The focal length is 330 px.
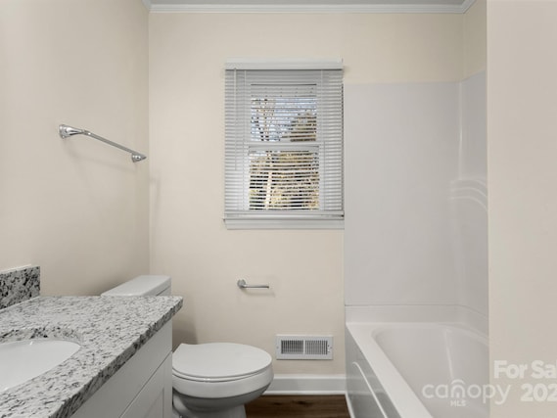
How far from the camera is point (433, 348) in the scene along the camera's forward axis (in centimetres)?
204

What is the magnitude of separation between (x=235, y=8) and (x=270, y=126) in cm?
80

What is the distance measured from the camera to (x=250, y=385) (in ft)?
5.05

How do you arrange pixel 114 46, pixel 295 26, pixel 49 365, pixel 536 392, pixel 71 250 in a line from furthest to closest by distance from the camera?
pixel 295 26 → pixel 114 46 → pixel 71 250 → pixel 49 365 → pixel 536 392

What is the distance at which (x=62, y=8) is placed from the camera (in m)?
1.34

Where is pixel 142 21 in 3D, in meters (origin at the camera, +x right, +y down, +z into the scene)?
(-0.86, -1.18, 2.11)

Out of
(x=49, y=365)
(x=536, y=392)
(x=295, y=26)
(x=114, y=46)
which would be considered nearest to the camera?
(x=536, y=392)

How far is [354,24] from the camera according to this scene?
2178 mm

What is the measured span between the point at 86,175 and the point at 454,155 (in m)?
2.12

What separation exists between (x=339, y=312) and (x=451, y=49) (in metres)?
1.88

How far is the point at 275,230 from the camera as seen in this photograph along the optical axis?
2184 millimetres

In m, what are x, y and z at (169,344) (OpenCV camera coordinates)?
(-0.34, 0.43, 1.06)

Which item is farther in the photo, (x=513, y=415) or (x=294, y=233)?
(x=294, y=233)

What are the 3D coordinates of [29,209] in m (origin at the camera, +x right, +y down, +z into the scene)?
(-0.87, 0.00, 1.18)

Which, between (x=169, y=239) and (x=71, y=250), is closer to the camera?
(x=71, y=250)

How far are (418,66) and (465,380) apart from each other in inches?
76.8

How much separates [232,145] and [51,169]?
1.09 metres

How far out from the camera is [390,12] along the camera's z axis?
2170 millimetres

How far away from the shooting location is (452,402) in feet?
6.11

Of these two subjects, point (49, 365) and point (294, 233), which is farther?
point (294, 233)

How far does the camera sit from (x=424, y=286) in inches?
84.8

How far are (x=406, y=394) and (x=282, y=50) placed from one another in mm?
2022

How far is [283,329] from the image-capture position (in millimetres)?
2168
